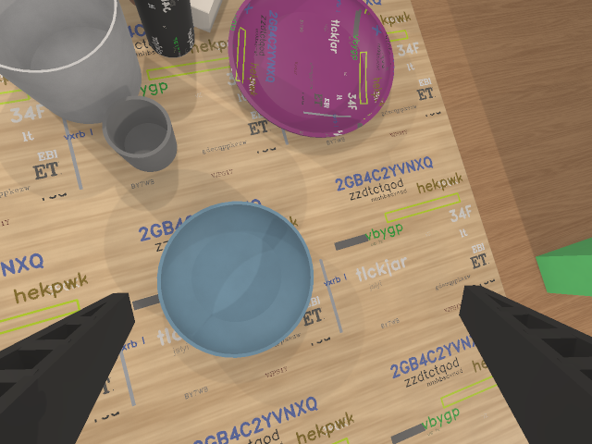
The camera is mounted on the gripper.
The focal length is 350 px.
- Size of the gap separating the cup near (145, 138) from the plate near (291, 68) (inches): 3.4 inches
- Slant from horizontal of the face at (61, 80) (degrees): 88°
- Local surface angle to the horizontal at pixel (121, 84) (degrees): 87°
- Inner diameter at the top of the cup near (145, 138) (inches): 2.1 inches
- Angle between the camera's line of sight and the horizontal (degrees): 77°
